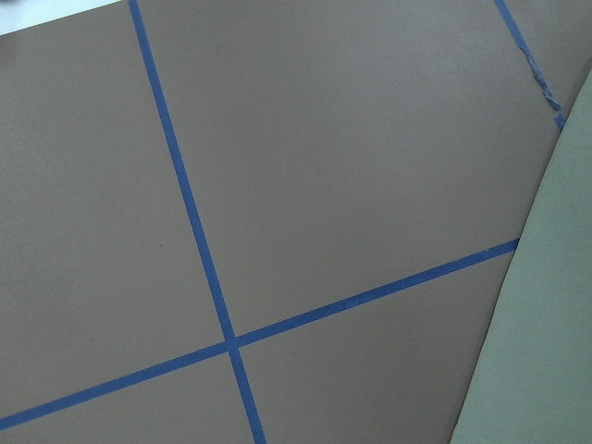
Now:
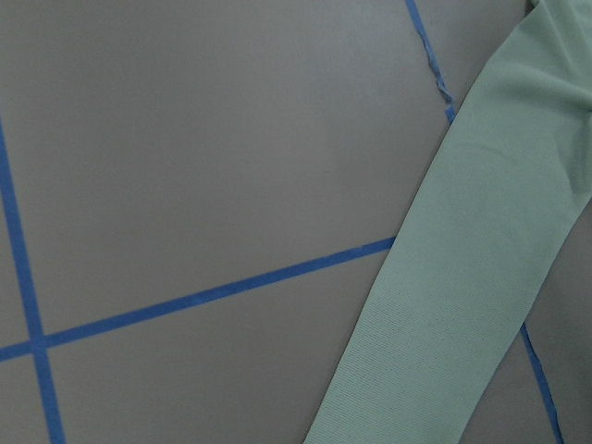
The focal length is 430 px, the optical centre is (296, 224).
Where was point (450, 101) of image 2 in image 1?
[558, 108]
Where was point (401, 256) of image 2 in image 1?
[527, 256]
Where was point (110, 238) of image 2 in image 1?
[276, 257]
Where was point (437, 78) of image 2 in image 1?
[544, 88]
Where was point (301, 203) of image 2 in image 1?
[429, 215]
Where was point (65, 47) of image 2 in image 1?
[225, 107]
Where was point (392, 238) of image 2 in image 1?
[516, 240]
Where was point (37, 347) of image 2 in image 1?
[231, 346]
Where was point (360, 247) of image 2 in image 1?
[487, 250]
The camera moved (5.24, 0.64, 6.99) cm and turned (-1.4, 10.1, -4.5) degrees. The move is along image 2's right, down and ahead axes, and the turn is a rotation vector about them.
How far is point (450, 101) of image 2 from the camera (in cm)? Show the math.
In image 1: (558, 108)
Lens distortion: small
With the camera's turn undone = (558, 108) rotated by (1.4, -10.1, 4.5) degrees = (472, 124)
Shift in y = 124 − 101 = 23 px
Pixels from centre = 124 − 224 = -100 px
Depth = (focal length × move down − pixels from centre × move ahead) ÷ shift = (430 × 0.64 − (-100) × 6.99) ÷ 23 = (275.2 − (-699)) ÷ 23 = 974.2 ÷ 23 = 42.4 cm
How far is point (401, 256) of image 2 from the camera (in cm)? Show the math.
In image 1: (527, 256)
Lens distortion: small
With the camera's turn undone = (527, 256) rotated by (1.4, -10.1, 4.5) degrees = (434, 257)
Shift in x = 434 − 401 = 33 px
Pixels from centre = 434 − 296 = 138 px
Depth = (focal length × move right − pixels from centre × move ahead) ÷ shift = (430 × 5.24 − 138 × 6.99) ÷ 33 = (2253.2 − 964.62) ÷ 33 = 1288.58 ÷ 33 = 39.0 cm
